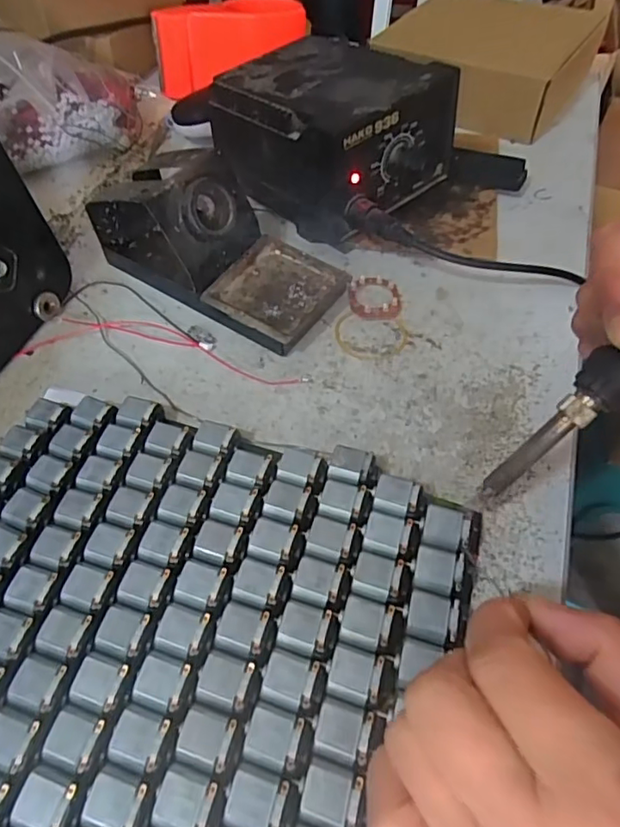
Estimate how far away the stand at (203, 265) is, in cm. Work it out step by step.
Edges: (104, 188), (287, 354)
Actual size ≈ 15.7 cm
Apparent size = √((287 − 104)² + (354 − 188)²) = 247 px
Focal length ≈ 560 px
Distance from the camera = focal length × actual size / apparent size = 560 × 15.7 / 247 = 35.6 cm
